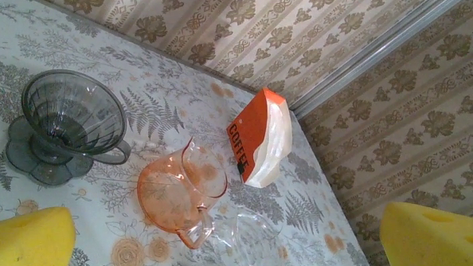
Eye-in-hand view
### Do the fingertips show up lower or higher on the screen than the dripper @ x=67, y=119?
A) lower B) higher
A) lower

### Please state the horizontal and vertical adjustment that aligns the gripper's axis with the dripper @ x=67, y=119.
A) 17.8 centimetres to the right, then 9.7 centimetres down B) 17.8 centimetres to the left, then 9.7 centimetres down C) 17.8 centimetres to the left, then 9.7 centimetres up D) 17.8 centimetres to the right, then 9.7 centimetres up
B) 17.8 centimetres to the left, then 9.7 centimetres down

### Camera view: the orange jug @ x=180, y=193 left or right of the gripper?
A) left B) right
A) left

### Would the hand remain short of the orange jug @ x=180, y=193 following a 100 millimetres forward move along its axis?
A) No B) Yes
B) Yes

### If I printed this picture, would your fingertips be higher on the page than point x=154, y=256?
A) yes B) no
A) yes

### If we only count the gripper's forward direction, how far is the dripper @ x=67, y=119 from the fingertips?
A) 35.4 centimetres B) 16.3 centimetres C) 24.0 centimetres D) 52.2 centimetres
C) 24.0 centimetres

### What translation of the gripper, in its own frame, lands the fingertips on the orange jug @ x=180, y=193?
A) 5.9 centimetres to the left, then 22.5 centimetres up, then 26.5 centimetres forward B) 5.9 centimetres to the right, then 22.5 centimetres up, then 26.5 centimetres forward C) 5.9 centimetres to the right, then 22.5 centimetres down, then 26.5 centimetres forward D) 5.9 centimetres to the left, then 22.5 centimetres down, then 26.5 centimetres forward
D) 5.9 centimetres to the left, then 22.5 centimetres down, then 26.5 centimetres forward

